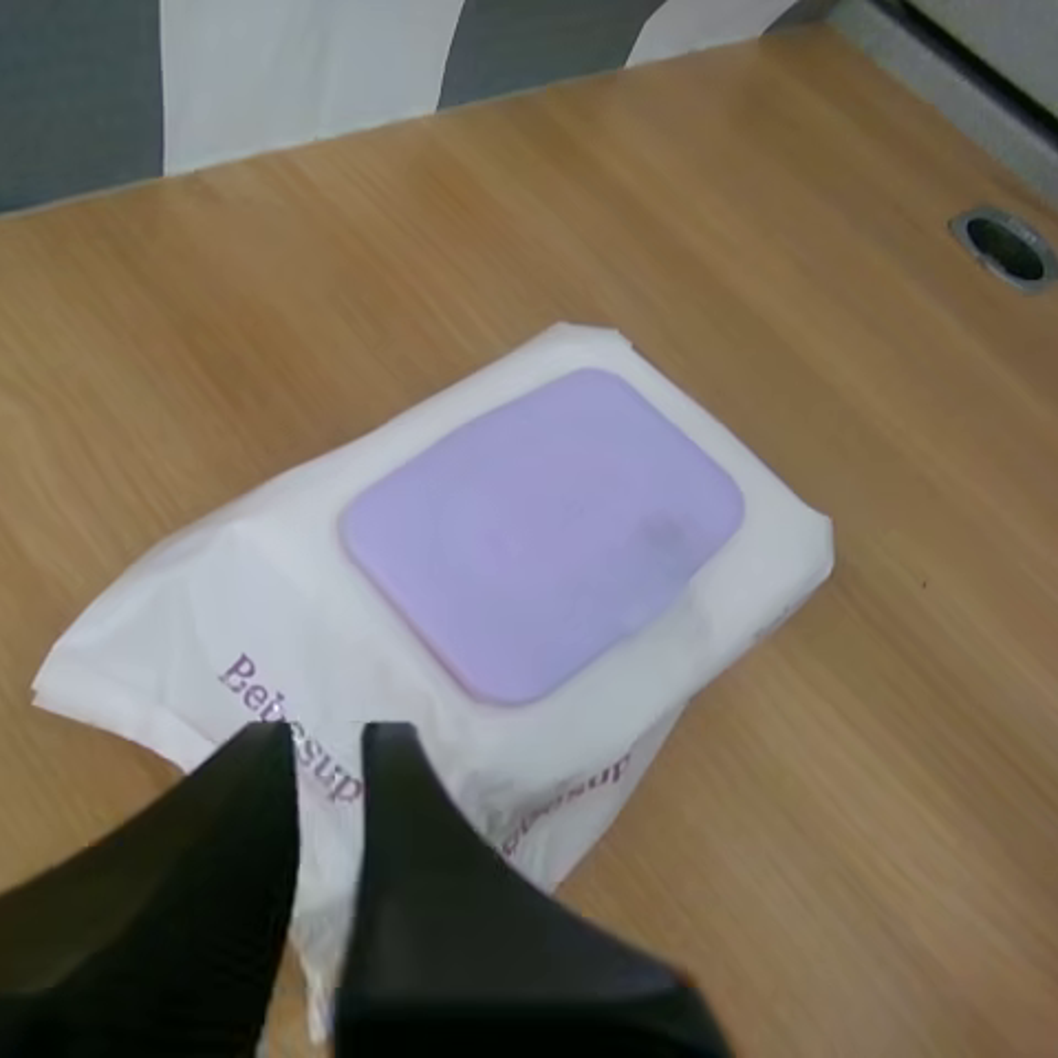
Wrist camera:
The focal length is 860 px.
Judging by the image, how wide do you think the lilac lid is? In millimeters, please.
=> 72
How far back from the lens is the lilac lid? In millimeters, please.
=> 226
